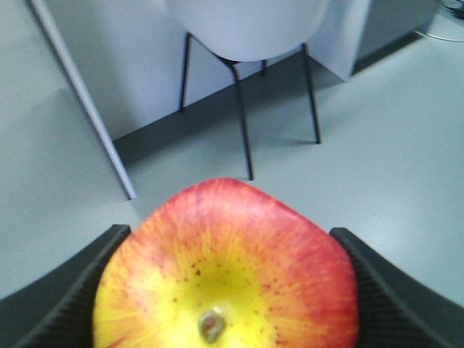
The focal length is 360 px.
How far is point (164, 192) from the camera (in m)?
1.40
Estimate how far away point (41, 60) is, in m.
1.91
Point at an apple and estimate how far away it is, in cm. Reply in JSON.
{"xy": [225, 269], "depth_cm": 9.2}
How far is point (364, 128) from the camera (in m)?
1.59
